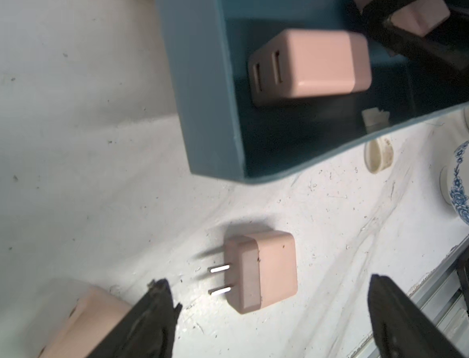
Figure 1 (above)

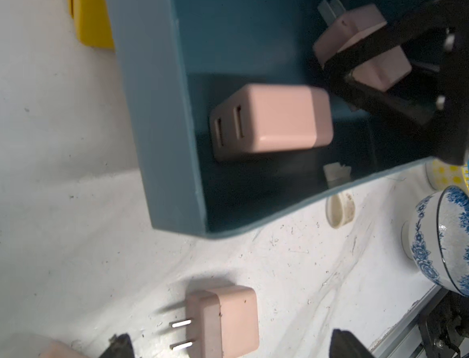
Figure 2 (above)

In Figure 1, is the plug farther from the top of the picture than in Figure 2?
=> no
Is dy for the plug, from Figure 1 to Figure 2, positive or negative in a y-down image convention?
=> positive
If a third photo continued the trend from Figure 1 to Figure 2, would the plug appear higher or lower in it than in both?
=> lower
